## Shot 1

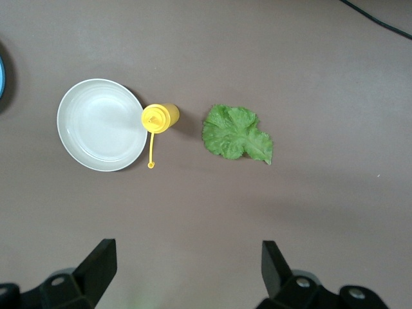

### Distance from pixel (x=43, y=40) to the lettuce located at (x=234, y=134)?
The distance is about 0.449 meters.

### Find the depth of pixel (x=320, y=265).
The camera is 0.596 meters from pixel (x=320, y=265).

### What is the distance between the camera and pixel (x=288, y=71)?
Around 0.505 meters.

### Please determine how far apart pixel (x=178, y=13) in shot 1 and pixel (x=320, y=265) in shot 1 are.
roughly 0.649 meters

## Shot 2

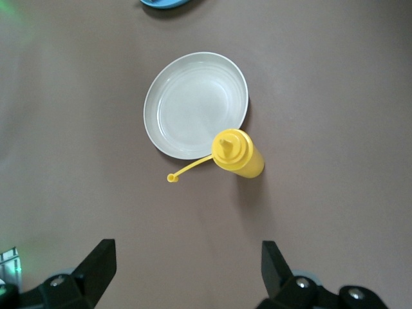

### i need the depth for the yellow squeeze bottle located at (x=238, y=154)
Approximately 0.262 meters.

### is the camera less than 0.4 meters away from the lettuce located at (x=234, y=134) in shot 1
nope

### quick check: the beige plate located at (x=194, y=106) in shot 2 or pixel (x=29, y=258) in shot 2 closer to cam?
Closer: the beige plate located at (x=194, y=106) in shot 2

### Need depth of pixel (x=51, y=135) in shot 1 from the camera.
I'd estimate 0.566 meters.

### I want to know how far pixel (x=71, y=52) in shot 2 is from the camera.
The depth is 0.611 meters.

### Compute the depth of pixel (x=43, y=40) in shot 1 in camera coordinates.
0.521 meters.

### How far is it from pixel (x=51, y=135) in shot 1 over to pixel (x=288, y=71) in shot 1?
0.540 meters

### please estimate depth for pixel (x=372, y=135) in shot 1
Pixel (x=372, y=135) in shot 1 sits about 0.522 meters away.

